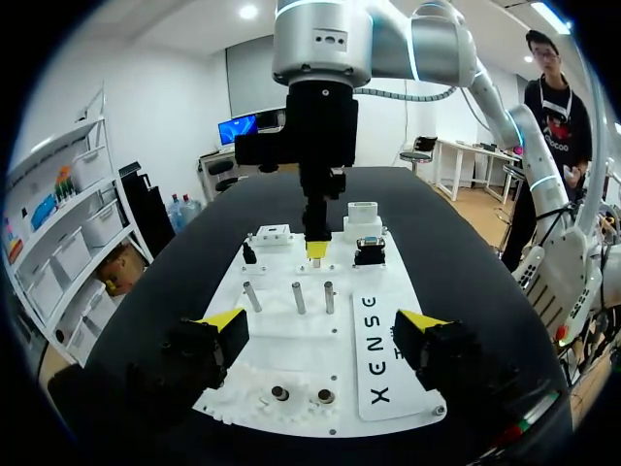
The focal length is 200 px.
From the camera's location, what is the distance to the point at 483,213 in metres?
1.976

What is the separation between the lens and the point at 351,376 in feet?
0.474

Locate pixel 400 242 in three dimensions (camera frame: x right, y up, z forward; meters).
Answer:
(0.133, -0.008, 0.320)

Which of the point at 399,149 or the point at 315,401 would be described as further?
the point at 399,149

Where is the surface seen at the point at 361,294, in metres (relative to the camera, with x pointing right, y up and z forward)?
(0.048, -0.066, 0.225)

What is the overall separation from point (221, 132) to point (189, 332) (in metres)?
3.116

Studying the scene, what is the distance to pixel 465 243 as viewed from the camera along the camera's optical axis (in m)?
0.296

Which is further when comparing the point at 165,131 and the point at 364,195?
the point at 165,131

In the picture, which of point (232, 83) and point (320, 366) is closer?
point (320, 366)

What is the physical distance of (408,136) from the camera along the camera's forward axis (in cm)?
250.1

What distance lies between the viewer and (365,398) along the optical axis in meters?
0.124

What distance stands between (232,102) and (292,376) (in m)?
3.607

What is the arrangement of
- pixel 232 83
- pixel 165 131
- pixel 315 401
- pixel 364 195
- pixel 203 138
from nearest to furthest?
pixel 315 401
pixel 364 195
pixel 165 131
pixel 203 138
pixel 232 83

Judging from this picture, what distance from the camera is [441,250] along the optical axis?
0.288 m

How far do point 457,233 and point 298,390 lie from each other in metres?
0.364

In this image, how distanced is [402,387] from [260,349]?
136mm

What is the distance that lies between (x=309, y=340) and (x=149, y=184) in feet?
6.945

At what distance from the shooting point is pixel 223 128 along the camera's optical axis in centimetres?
238.8

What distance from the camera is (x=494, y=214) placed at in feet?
6.347

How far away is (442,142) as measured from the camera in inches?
83.29

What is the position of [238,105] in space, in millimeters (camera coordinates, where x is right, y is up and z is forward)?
(-1304, 2108, 2581)

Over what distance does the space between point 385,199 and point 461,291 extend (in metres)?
0.315

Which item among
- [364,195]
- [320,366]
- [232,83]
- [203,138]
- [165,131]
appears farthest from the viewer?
[232,83]
